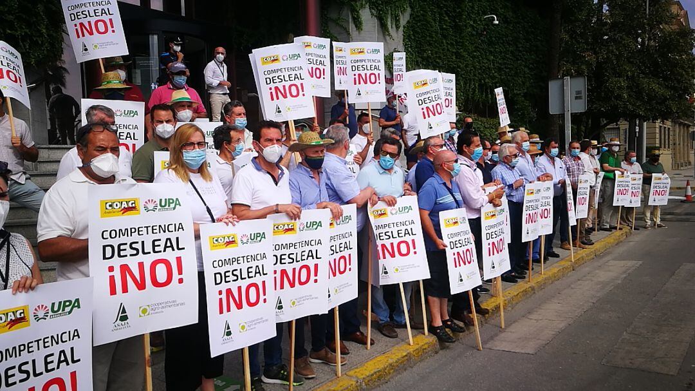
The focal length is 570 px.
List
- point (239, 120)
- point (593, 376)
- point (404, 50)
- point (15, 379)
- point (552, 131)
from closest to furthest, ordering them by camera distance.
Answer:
point (15, 379), point (593, 376), point (239, 120), point (404, 50), point (552, 131)

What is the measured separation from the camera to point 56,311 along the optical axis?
3055 millimetres

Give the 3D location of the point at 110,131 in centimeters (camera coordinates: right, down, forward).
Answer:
(-150, -40, 357)

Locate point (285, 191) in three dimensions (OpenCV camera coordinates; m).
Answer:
(-0.51, -0.03, 4.68)

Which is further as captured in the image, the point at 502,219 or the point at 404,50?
the point at 404,50

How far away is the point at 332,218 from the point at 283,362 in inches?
55.4

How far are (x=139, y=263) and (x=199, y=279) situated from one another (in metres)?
0.58

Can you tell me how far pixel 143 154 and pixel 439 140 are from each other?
3.19 metres

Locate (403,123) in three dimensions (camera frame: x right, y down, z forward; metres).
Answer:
(1.15, -1.47, 11.66)

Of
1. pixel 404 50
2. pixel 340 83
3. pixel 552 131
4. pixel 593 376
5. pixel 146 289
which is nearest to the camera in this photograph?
pixel 146 289

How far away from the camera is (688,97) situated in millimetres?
25125

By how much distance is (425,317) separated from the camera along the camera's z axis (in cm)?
592

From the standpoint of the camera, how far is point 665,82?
23.3 m

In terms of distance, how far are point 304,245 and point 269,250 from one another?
0.45 m

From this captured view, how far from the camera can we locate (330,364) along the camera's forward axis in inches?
203

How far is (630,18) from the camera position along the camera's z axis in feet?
77.6

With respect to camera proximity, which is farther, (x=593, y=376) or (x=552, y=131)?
(x=552, y=131)

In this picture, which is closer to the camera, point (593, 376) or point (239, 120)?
point (593, 376)

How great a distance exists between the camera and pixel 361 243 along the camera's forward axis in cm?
608

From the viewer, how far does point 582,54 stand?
23.2 meters

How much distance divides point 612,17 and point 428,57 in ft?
38.8

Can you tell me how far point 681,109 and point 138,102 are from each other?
2357 centimetres

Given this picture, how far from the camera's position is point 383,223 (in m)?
5.72
